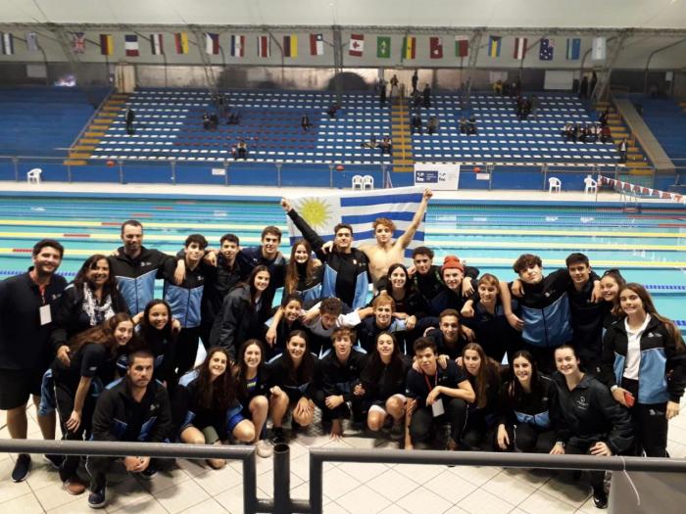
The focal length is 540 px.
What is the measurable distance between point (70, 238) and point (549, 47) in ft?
58.1

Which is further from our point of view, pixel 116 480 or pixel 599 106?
pixel 599 106

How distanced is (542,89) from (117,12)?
18.1 m

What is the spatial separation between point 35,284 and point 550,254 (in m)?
8.67

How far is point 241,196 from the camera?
1498cm

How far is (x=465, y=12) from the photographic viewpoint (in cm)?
1791

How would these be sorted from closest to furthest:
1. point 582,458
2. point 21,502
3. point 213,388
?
1. point 582,458
2. point 21,502
3. point 213,388

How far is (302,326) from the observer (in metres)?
4.21

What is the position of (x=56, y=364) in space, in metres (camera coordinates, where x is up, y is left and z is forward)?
(-0.66, 1.74, 3.28)

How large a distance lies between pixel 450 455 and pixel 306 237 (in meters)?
3.56

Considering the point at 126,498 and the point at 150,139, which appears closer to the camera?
the point at 126,498

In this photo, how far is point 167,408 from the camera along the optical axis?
3.31m

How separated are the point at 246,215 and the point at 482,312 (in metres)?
10.1

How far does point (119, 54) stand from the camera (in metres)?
24.7

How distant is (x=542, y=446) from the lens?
3.41m

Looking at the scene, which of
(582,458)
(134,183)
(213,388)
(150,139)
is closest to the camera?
(582,458)

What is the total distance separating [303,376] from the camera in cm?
396

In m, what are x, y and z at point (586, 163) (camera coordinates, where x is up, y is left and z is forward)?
(3.39, -8.77, 19.44)

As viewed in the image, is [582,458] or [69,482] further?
[69,482]

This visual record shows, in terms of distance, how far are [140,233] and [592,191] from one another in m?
15.5

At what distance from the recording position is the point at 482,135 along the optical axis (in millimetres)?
21672

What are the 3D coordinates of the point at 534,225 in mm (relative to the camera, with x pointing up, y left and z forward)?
(718, -4387, 12352)

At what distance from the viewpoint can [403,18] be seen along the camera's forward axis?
18.6m
